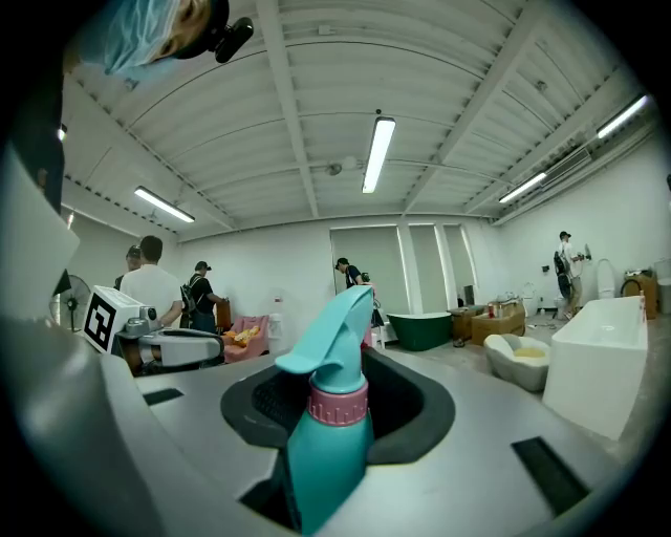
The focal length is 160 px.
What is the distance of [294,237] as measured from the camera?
3399mm

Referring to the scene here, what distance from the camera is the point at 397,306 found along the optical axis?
3.342 meters

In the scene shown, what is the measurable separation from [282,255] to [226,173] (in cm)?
189.7

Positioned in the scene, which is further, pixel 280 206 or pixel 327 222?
pixel 327 222

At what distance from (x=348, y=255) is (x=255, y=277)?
211.3 cm

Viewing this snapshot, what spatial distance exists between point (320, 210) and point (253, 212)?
1.452 meters

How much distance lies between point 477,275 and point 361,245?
313.3 cm

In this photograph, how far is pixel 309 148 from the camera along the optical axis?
1761 mm

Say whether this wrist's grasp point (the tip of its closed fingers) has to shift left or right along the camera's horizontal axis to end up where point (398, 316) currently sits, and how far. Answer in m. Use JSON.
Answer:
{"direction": "right", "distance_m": 1.182}

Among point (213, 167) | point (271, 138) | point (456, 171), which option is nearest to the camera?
point (271, 138)

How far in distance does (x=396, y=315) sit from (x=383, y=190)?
2.472 metres

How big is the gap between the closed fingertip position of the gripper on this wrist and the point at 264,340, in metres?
2.854

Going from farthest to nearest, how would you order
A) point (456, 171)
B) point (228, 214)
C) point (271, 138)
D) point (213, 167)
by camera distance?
1. point (228, 214)
2. point (456, 171)
3. point (213, 167)
4. point (271, 138)

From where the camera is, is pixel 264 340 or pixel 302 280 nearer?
pixel 264 340

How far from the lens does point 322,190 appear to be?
2698 mm

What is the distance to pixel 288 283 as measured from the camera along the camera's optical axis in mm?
3218

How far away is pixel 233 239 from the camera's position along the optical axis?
335.0 centimetres

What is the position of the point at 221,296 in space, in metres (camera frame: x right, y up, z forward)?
(-2.663, -0.616, 3.121)

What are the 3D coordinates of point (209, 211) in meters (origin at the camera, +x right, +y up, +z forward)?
(-2.421, 1.092, 2.390)

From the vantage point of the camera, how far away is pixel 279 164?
76.14 inches

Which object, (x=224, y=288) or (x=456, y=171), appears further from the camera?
(x=224, y=288)

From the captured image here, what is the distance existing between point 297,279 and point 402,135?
304.5cm

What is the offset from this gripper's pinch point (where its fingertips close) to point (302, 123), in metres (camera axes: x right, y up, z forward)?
(-0.394, 1.702, 1.278)

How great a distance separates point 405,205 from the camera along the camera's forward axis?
3.227 metres

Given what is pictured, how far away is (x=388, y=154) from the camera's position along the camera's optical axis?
1.945 meters

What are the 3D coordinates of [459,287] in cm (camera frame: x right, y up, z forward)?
(307.0, -46.7, 340.8)

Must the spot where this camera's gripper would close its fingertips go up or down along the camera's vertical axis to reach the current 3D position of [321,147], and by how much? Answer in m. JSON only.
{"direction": "up", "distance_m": 1.654}
